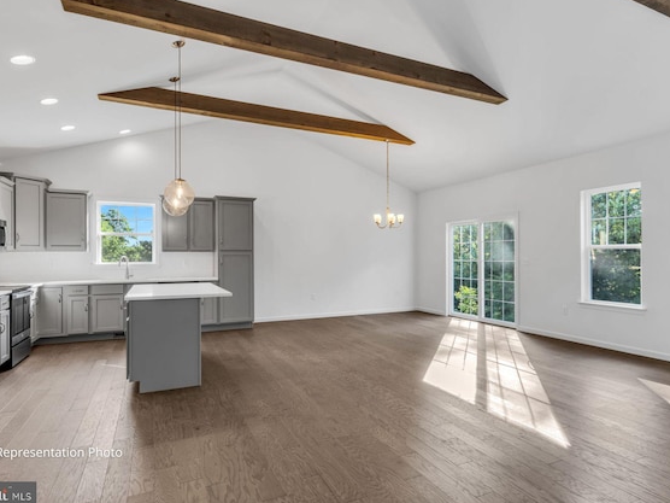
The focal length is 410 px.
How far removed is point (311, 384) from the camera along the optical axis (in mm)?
4014

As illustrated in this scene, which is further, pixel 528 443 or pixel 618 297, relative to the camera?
pixel 618 297

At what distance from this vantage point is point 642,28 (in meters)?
3.52

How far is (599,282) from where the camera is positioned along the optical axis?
5602mm

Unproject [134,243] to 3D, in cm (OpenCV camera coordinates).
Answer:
(-329, -14, 683)

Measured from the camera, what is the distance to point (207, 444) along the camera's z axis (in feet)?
8.97

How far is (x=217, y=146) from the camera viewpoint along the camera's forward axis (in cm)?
739

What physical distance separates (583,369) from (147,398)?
14.3ft

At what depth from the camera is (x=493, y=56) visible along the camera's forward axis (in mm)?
4407

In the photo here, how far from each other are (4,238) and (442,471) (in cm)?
558

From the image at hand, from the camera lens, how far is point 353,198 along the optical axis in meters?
8.56

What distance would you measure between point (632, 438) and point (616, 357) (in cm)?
256

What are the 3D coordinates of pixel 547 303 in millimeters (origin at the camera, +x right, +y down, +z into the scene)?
(3197, 779, 6207)

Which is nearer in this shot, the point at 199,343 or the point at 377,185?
the point at 199,343

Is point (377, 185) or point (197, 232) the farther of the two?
point (377, 185)

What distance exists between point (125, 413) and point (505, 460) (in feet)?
9.20

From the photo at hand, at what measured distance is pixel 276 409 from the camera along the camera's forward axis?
3.36 metres

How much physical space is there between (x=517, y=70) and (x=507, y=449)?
3.82 metres

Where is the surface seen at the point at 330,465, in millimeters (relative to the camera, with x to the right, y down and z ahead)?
(-25, 1266, 2461)

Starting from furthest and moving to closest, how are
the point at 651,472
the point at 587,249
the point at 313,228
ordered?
the point at 313,228, the point at 587,249, the point at 651,472

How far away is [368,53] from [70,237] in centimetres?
494

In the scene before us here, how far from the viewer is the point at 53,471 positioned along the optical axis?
7.85ft

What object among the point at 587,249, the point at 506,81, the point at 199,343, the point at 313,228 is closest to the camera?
the point at 199,343
